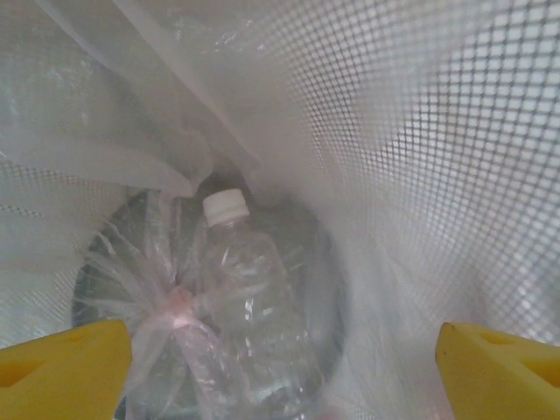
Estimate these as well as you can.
> Roughly how far is point (91, 354) from point (40, 361) in the actual scene?
1 cm
> For the log: distance between point (527, 360) and point (73, 384)?
9 cm
> Point (73, 384): more than 5 cm from the lens or not? Return a boolean.
True
